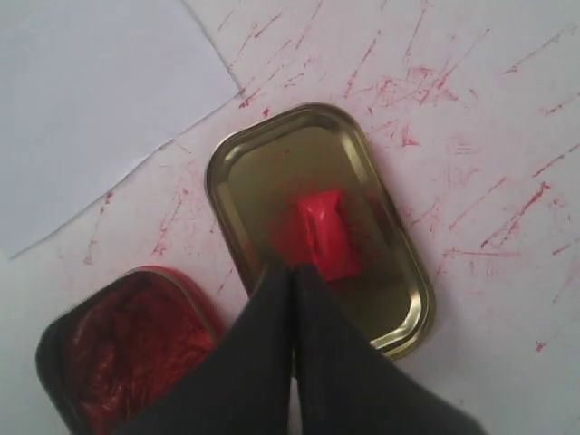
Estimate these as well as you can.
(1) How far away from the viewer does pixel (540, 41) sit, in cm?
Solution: The camera is 23.0cm from pixel (540, 41).
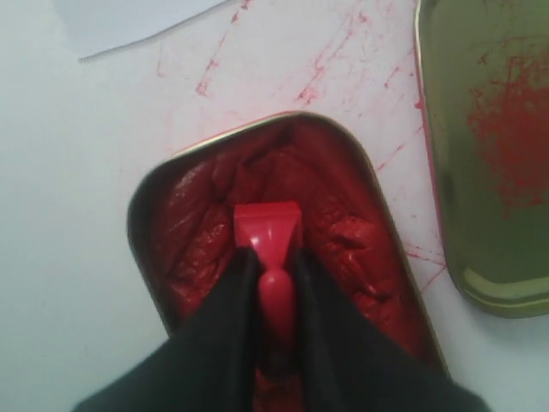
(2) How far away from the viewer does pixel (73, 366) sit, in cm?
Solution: The camera is 16.0cm from pixel (73, 366).
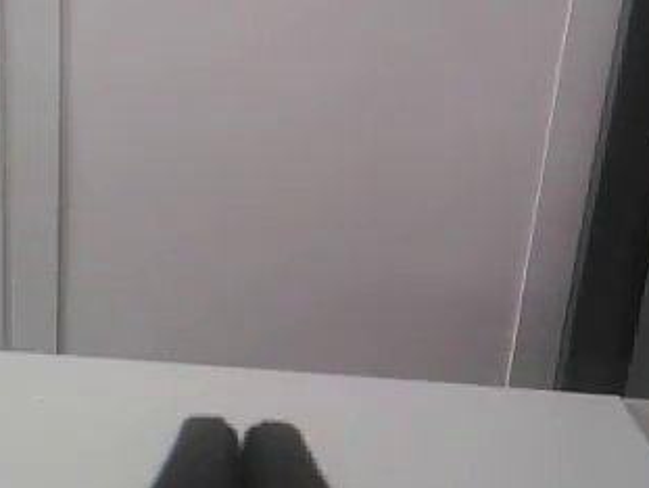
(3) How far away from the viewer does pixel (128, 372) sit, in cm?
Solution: The camera is 74.3cm from pixel (128, 372).
